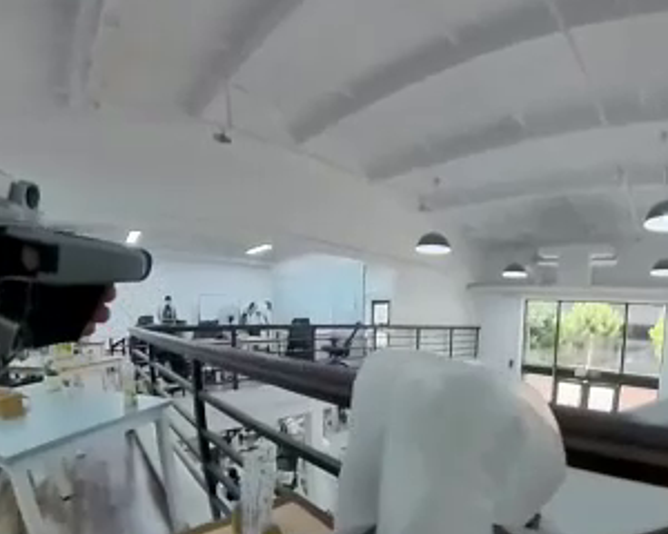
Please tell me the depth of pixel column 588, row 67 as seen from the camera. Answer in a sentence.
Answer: The distance between the lens and pixel column 588, row 67 is 2463 mm.
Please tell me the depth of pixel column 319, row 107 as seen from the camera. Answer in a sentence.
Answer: The distance between the lens and pixel column 319, row 107 is 4144 mm.
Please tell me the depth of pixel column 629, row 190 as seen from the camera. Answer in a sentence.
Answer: The distance between the lens and pixel column 629, row 190 is 3523 mm.
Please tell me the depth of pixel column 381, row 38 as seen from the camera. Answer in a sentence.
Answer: The distance between the lens and pixel column 381, row 38 is 2942 mm.
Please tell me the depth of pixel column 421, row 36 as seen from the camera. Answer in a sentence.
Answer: The distance between the lens and pixel column 421, row 36 is 2829 mm.
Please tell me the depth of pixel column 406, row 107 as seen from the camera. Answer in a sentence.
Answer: The distance between the lens and pixel column 406, row 107 is 3838 mm.
